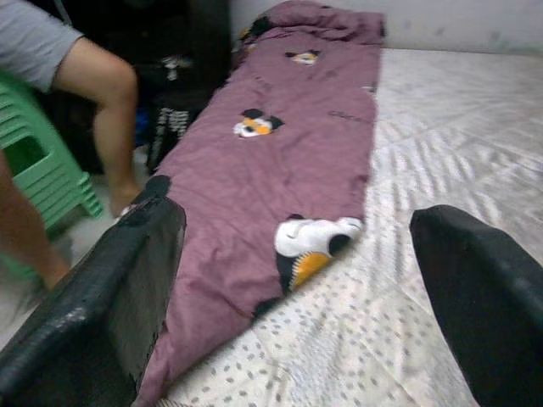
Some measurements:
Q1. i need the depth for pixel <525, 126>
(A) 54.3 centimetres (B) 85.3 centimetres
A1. (B) 85.3 centimetres

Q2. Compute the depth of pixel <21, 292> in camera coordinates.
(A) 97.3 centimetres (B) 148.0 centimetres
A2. (A) 97.3 centimetres

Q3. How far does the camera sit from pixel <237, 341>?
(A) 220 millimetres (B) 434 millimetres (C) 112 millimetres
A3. (B) 434 millimetres

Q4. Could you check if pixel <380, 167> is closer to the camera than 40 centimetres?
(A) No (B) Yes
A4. (A) No

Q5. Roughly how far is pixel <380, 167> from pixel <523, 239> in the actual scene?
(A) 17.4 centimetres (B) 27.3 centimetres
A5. (B) 27.3 centimetres

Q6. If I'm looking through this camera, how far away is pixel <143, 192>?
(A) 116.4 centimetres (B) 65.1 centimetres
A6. (B) 65.1 centimetres

